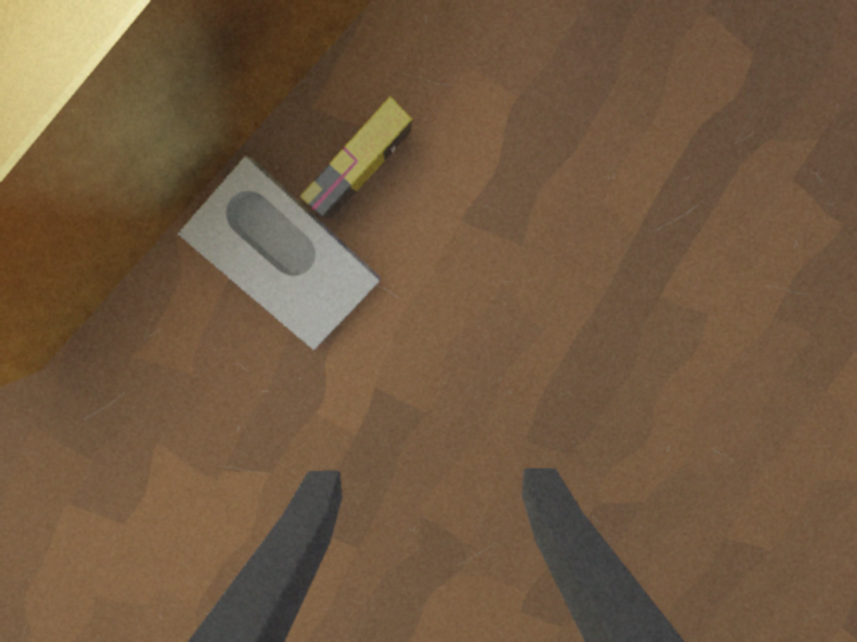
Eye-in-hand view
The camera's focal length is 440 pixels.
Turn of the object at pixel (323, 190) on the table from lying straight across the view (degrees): 46
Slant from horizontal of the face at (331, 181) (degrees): 0
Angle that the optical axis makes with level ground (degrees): 77
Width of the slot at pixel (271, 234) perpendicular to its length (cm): 2.9
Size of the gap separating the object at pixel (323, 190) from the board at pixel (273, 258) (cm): 0.7
